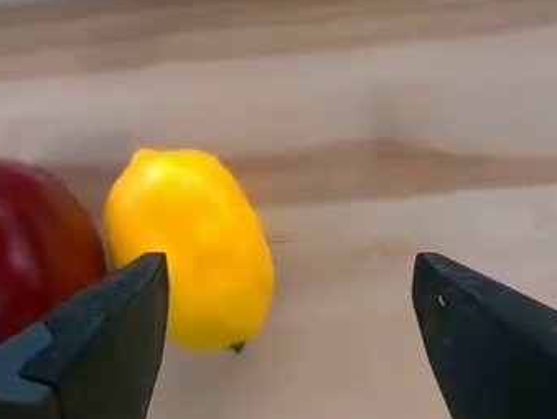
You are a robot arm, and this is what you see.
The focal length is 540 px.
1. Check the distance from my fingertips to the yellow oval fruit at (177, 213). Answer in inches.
2.4 inches
